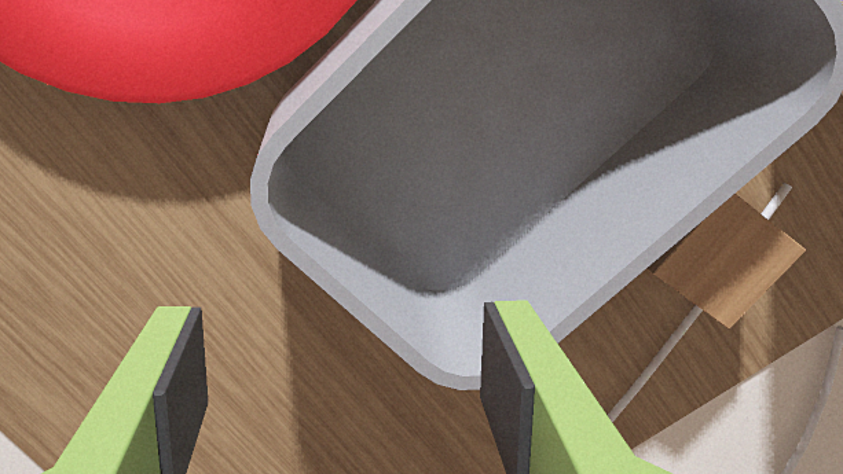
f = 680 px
**Question:** Which direction and how far sideways to align the fingertips with the block?
**Answer:** right by 14.5cm

**Question:** Which direction and how far sideways to align the fingertips with the bin at [552, 89]?
**Answer:** right by 8.5cm

**Question:** Which direction and how far sideways to align the fingertips with the spot at [202, 84]?
**Answer:** left by 5.1cm

**Question:** Which direction and how far sideways to align the fingertips with the spot at [230, 342]?
**Answer:** left by 5.0cm

**Question:** How far must the jaws travel forward to reach the level of the bin at [552, 89]?
**Answer:** 13.7cm

